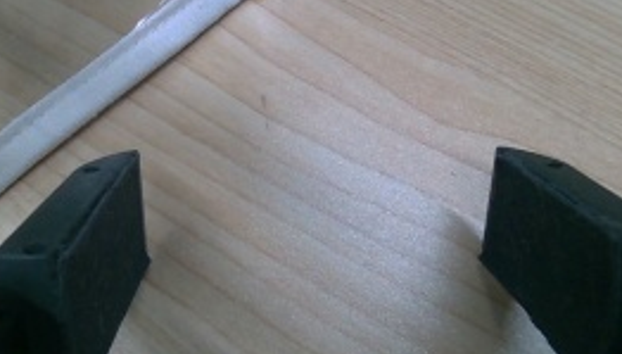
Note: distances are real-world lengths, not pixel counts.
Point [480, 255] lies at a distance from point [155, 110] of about 3.1 in.
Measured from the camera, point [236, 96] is 4.9 in away.
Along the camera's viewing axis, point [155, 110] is 4.8 in out.
